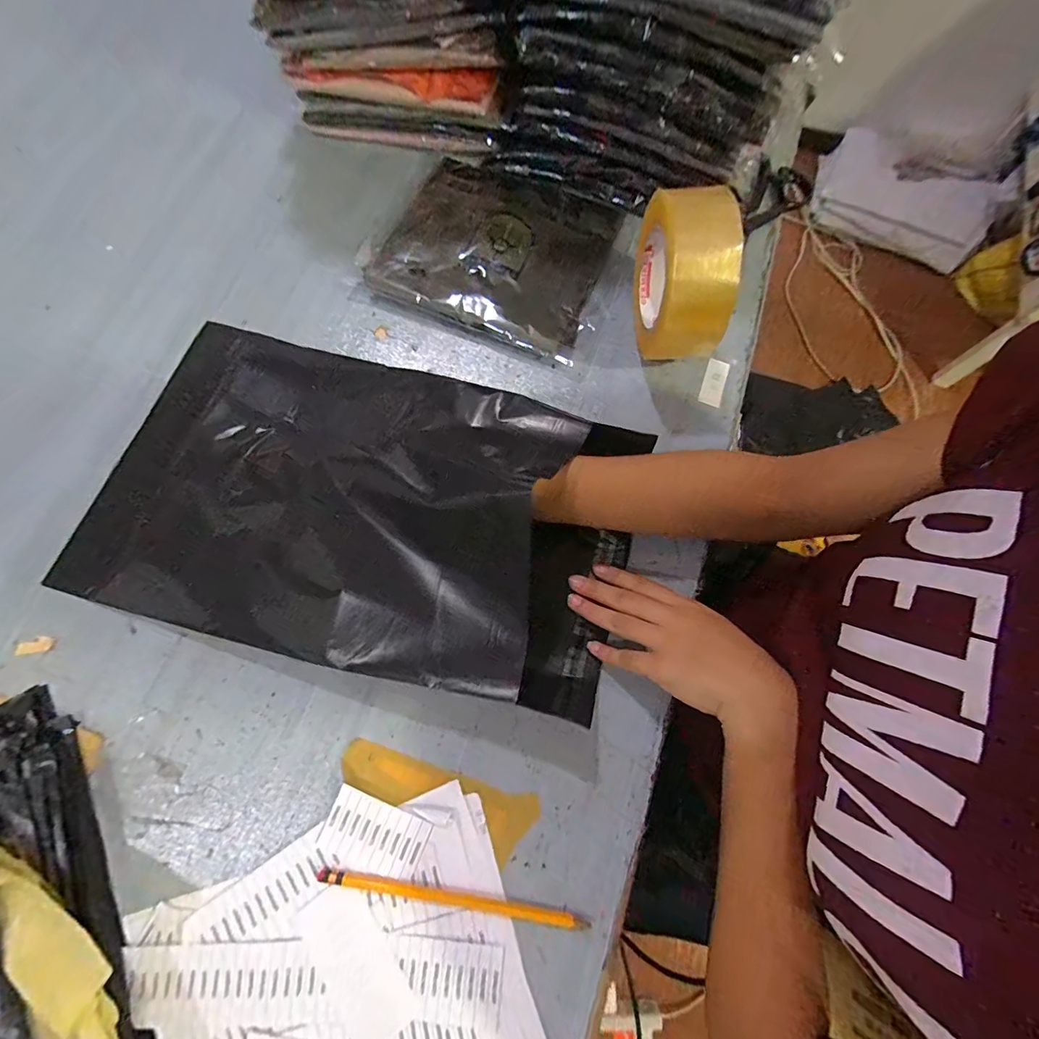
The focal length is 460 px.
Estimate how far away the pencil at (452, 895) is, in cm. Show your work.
Edges: (317, 873), (588, 924)
Physical span across the view ≈ 18.8 cm
Span in pixels = √((588 - 317)² + (924 - 873)²) = 276 px
Depth = focal length · physical span / span in pixels = 460 · 18.8 / 276 = 31.3 cm
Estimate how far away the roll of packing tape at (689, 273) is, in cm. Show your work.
Edges: (686, 188), (686, 359)
Physical span across the view ≈ 14.6 cm
Span in pixels = 359 - 188 = 171 px
Depth = focal length · physical span / span in pixels = 460 · 14.6 / 171 = 39.3 cm
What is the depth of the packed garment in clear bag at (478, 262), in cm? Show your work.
Edges: (363, 251), (579, 334)
Physical span across the view ≈ 24.0 cm
Span in pixels = √((579 - 363)² + (334 - 251)²) = 231 px
Depth = focal length · physical span / span in pixels = 460 · 24.0 / 231 = 47.8 cm
